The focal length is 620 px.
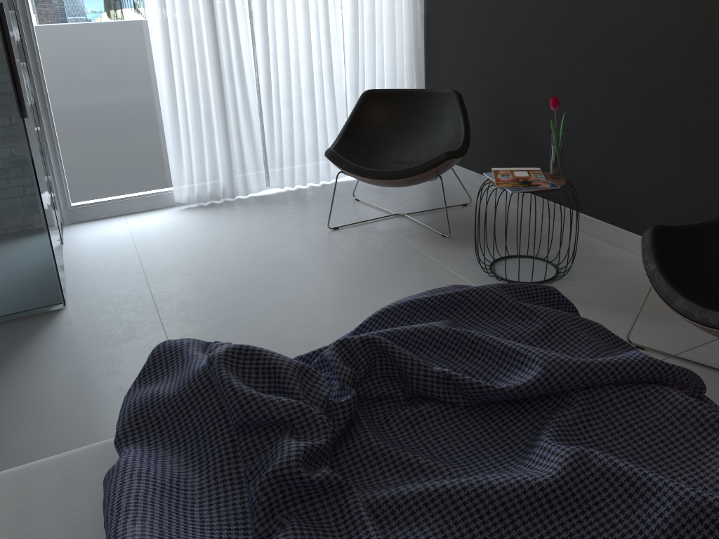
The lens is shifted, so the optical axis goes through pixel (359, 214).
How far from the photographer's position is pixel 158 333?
2475 mm

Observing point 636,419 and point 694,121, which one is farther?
point 694,121

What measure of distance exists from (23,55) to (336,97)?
1.88 meters

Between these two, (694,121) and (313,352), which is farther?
(694,121)

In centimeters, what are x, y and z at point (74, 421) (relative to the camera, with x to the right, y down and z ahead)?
(-90, 66, 197)

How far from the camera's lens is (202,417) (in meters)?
1.03

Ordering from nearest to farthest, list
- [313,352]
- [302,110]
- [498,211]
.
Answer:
[313,352] < [498,211] < [302,110]

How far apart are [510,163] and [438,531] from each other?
3.08 meters

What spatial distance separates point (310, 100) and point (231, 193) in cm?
81

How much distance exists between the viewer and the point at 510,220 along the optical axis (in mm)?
3493

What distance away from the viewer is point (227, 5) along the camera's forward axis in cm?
376

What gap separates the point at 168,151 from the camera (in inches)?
151

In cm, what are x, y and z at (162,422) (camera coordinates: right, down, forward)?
(-34, 36, 106)

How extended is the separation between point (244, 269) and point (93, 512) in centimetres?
200

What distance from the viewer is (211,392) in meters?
1.05

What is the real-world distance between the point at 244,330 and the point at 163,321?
37 centimetres

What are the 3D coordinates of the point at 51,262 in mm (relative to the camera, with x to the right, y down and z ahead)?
(-1316, 208, 2651)

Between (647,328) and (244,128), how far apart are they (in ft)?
8.73

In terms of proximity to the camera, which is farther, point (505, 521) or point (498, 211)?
point (498, 211)

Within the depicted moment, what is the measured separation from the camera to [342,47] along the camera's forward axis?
4122mm

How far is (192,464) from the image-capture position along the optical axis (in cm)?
98

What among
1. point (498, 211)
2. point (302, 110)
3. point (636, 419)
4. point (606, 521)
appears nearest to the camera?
point (606, 521)

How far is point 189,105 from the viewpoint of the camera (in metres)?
3.84
